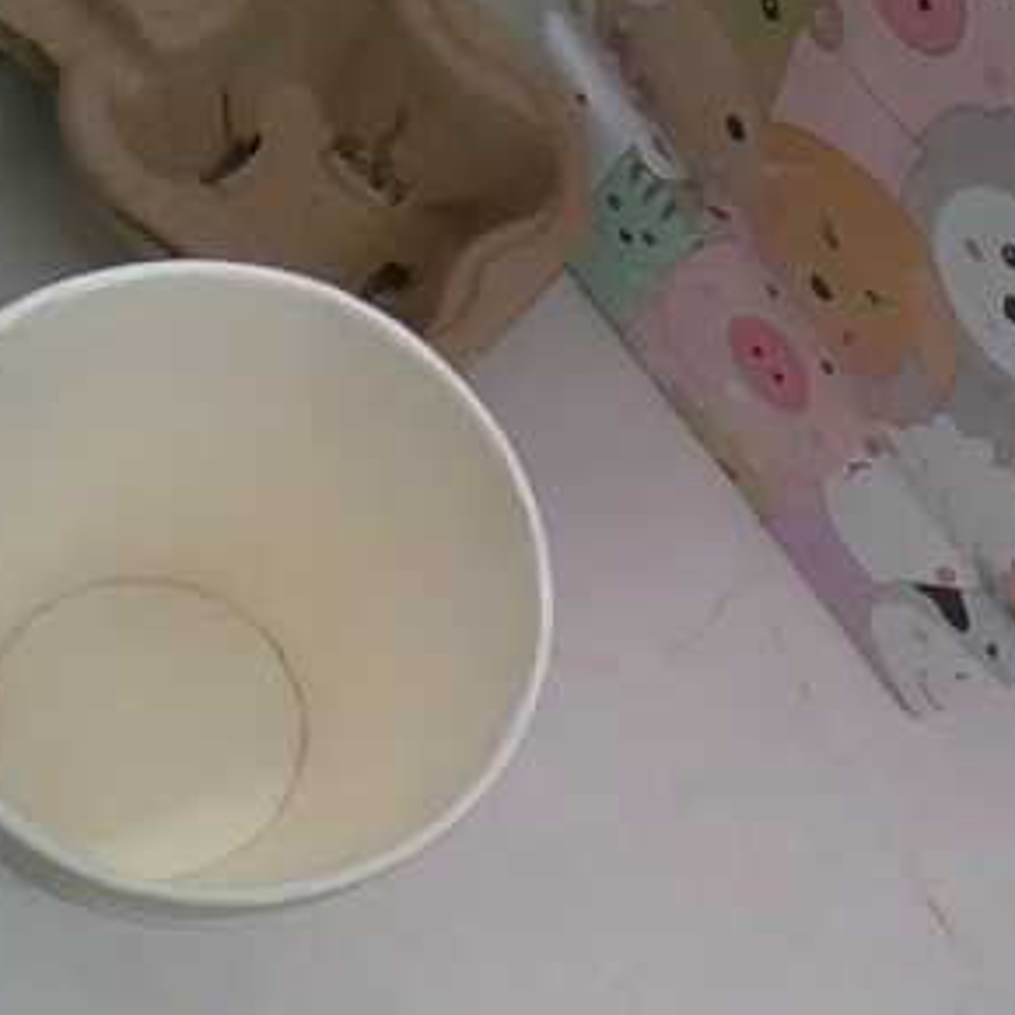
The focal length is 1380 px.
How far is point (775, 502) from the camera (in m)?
0.382
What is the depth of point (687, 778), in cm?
36.8
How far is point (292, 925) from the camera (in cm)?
31.2
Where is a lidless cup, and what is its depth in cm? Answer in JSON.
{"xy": [257, 467], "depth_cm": 23.2}
